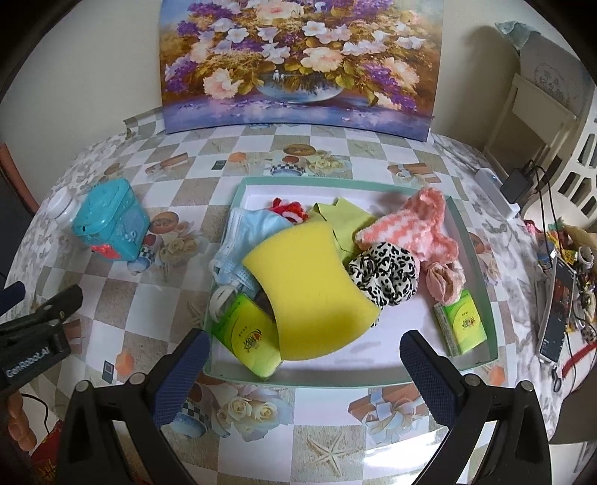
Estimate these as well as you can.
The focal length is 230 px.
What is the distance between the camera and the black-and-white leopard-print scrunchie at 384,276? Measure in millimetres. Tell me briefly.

The black-and-white leopard-print scrunchie at 384,276 is at a depth of 189 millimetres.

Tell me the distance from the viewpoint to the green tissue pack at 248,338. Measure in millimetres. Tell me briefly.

The green tissue pack at 248,338 sits 177 millimetres from the camera.

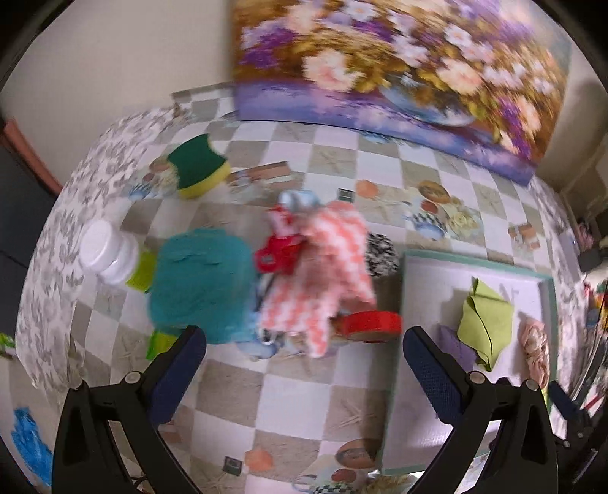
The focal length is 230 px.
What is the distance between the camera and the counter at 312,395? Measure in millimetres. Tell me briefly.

The counter at 312,395 is at a depth of 199 millimetres.

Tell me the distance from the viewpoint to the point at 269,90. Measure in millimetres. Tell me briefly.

The point at 269,90 sits 297 millimetres from the camera.

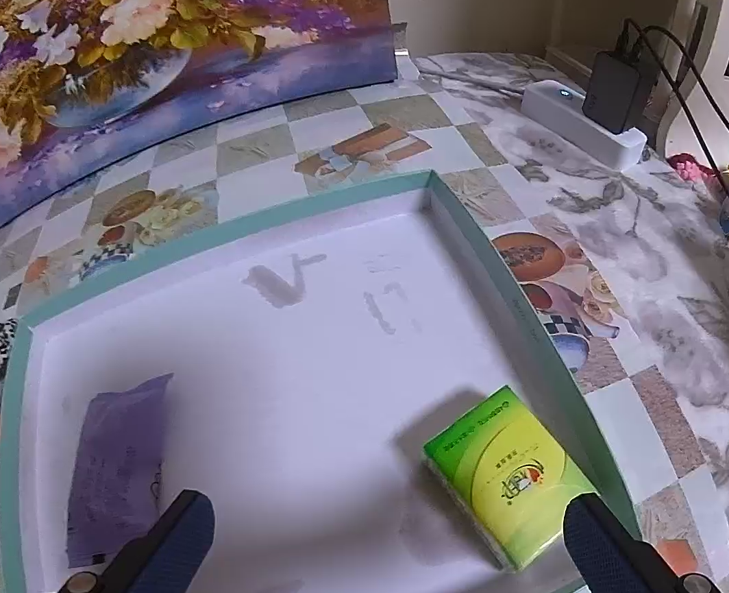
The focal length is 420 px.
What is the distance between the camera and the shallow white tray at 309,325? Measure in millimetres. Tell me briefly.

The shallow white tray at 309,325 is at a depth of 221 millimetres.

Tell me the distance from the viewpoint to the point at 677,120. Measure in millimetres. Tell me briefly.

The point at 677,120 sits 291 millimetres from the camera.

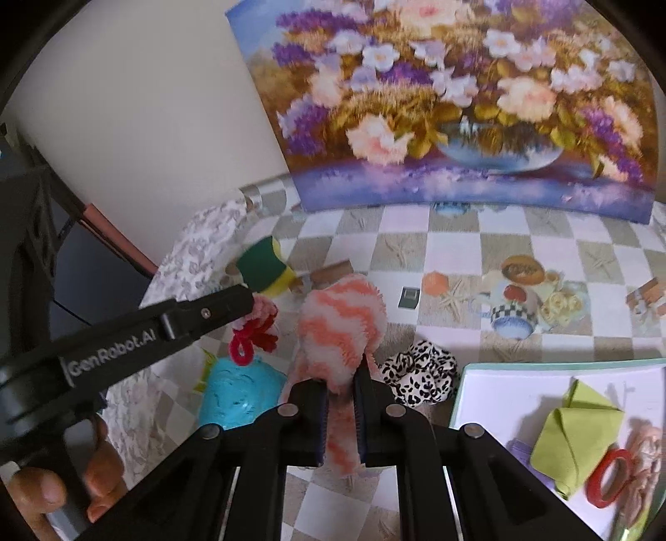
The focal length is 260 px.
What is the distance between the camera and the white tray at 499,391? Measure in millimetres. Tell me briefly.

The white tray at 499,391 is at a depth of 179 millimetres.

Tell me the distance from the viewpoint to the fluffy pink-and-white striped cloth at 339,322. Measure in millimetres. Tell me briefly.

The fluffy pink-and-white striped cloth at 339,322 sits 103 millimetres from the camera.

